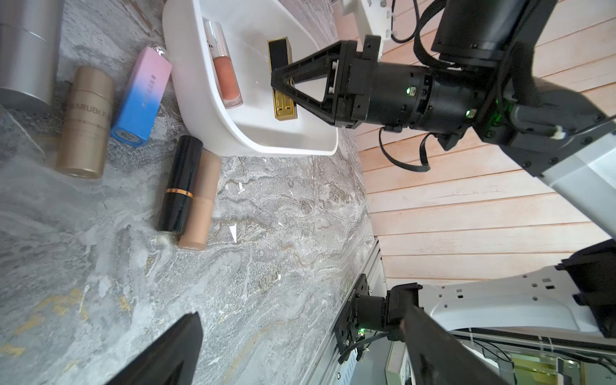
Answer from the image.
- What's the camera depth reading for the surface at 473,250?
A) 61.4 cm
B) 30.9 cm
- A)
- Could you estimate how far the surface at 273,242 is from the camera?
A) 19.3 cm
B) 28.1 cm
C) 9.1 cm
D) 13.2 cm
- B)
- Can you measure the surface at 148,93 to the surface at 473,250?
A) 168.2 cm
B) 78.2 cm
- B)
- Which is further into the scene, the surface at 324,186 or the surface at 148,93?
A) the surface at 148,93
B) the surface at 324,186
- B)
